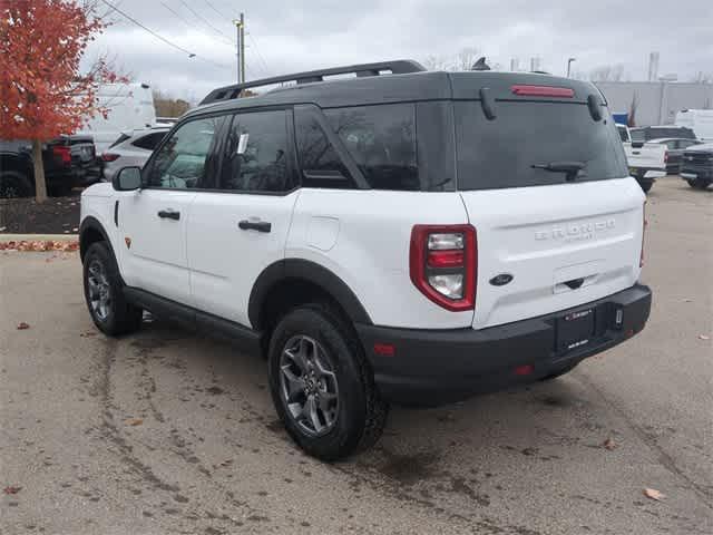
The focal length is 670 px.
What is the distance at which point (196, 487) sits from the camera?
325 centimetres

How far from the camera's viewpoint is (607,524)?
295cm

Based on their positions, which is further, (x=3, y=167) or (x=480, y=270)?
(x=3, y=167)

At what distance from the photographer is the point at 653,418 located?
4.09 meters

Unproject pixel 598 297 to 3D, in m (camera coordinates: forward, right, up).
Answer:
(3.46, 1.25, -0.15)

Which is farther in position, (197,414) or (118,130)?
(118,130)

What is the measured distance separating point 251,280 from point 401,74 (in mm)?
1379

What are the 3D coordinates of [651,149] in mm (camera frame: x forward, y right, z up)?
(18359, 8096, 3229)

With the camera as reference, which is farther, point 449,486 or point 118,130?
point 118,130

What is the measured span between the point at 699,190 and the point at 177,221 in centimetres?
2048

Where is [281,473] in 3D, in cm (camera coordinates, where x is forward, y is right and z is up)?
(340, -38, -105)

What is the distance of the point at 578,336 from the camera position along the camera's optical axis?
332 centimetres

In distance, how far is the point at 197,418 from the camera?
4051mm

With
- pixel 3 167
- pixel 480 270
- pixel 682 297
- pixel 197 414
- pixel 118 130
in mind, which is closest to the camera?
pixel 480 270

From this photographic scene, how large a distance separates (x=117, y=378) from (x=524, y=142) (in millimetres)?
3203

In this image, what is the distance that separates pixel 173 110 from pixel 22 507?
169 ft

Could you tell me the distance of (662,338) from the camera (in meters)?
5.58

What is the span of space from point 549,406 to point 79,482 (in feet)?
9.12

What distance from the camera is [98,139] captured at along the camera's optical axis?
1658 cm

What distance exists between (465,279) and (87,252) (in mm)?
4008

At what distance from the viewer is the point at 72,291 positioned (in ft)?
23.5

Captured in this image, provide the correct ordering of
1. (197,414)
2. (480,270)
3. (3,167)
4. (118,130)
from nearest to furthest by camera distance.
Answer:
(480,270), (197,414), (3,167), (118,130)

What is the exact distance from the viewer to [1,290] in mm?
7203
